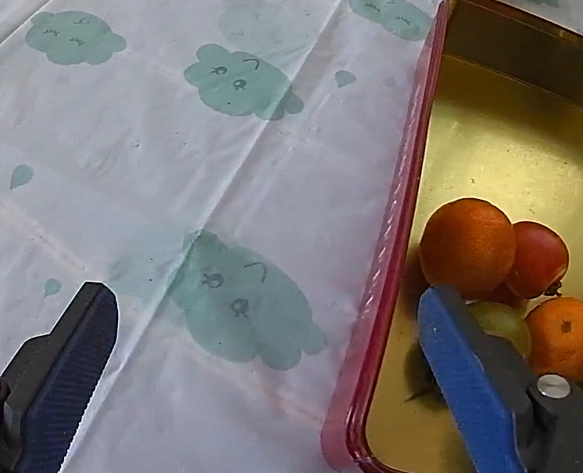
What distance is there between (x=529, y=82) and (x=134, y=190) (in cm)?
23.5

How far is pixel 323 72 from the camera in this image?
0.247 m

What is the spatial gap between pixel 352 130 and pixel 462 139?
5.9 centimetres

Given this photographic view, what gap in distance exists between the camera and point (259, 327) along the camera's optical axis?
0.183 m

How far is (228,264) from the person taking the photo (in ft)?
0.631

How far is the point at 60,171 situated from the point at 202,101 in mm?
78

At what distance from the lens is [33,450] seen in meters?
0.068

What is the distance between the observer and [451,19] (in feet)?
0.778

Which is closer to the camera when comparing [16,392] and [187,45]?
[16,392]

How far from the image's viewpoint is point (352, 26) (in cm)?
26.9

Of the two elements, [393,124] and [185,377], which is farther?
[393,124]

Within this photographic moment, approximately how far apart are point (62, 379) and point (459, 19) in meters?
0.253

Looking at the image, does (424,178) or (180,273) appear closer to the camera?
(180,273)

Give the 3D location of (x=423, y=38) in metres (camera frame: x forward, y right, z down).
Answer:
(0.272, 0.083, -0.120)

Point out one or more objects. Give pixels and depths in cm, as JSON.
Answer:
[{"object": "tray", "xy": [545, 101], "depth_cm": 25.9}, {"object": "cloud-print cloth", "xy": [84, 116], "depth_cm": 21.6}]

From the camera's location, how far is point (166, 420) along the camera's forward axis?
0.531 ft

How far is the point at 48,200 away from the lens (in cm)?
19.4

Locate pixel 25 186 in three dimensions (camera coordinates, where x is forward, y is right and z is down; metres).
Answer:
(0.195, -0.121, -0.019)
